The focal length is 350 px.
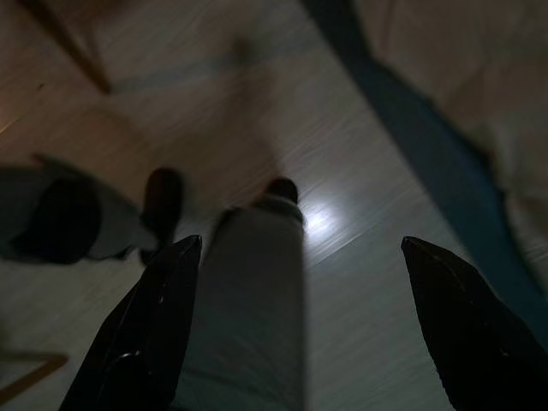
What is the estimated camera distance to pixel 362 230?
62.2 centimetres

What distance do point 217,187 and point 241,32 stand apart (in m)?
0.265

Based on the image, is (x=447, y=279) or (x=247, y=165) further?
(x=247, y=165)

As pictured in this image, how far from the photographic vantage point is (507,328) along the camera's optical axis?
2.71 inches

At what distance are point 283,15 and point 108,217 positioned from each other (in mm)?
434

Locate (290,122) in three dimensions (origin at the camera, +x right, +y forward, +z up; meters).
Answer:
(0.029, 0.601, 0.134)

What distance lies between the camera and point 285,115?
1.968 ft

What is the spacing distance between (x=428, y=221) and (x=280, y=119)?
0.313m

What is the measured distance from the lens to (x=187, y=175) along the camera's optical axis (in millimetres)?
636

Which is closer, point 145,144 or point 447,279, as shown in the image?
point 447,279

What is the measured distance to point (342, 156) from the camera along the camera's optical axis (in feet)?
1.981

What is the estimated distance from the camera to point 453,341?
0.262ft

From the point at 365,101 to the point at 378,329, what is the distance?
412mm

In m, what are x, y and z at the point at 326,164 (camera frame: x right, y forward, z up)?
(0.092, 0.610, 0.061)

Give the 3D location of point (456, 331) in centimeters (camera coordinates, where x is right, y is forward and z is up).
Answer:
(4.1, 7.9, -3.0)

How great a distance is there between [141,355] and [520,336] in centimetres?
7.3

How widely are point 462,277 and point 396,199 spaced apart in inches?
21.78

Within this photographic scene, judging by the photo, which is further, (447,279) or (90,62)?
(90,62)

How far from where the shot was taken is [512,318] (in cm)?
7.2

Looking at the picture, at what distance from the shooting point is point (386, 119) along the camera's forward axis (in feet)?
1.927

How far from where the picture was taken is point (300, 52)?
0.581 m
